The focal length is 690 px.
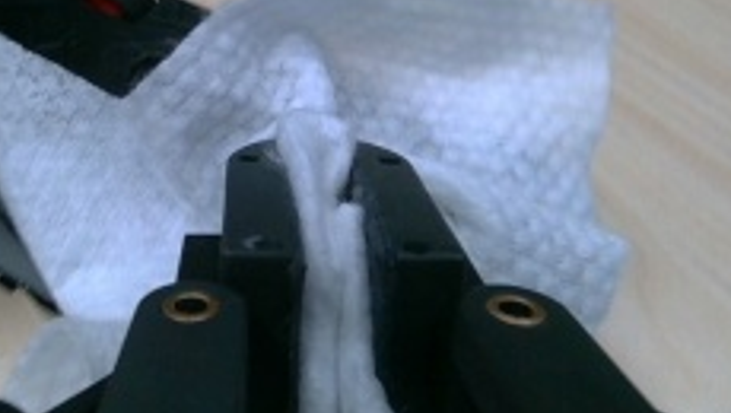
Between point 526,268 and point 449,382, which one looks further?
point 526,268

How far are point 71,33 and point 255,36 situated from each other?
0.150 ft

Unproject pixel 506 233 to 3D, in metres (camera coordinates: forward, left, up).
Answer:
(0.123, -0.023, -0.004)

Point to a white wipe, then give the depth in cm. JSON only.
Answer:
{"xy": [459, 84], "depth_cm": 14.0}

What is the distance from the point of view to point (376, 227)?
0.282 feet

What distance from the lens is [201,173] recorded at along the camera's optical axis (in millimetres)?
116

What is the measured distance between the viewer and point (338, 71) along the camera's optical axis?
0.437ft

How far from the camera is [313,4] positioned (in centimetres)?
12.6

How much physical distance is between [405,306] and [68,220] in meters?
0.058

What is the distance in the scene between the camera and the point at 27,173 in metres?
0.106

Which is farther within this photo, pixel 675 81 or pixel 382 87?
pixel 675 81

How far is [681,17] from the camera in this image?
0.217 m

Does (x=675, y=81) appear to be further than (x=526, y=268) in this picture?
Yes

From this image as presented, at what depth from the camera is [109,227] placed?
10.7cm

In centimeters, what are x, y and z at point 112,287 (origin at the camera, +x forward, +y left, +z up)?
(10.2, 3.8, -1.2)

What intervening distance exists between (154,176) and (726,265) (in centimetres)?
12.8

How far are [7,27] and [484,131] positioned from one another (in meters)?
0.101

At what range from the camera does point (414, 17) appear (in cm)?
13.2
